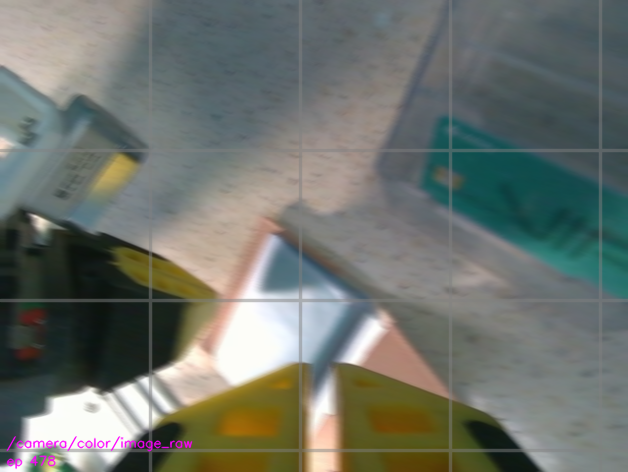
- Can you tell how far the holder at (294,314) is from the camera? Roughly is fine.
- 21 centimeters
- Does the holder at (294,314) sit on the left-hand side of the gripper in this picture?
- yes
